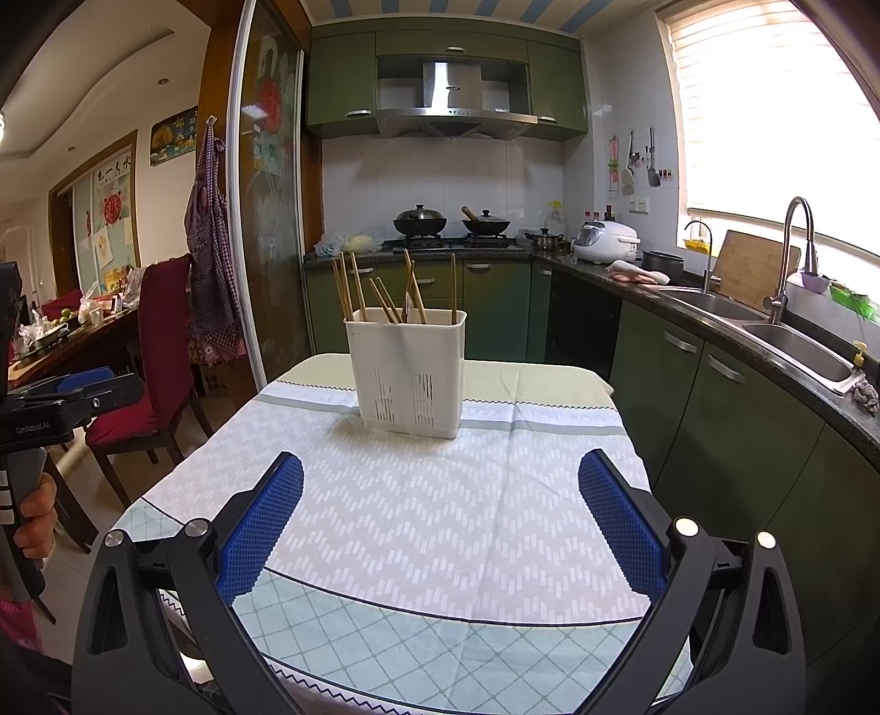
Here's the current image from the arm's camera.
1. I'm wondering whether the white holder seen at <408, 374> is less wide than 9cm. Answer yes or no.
No
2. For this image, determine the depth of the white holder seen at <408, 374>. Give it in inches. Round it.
16
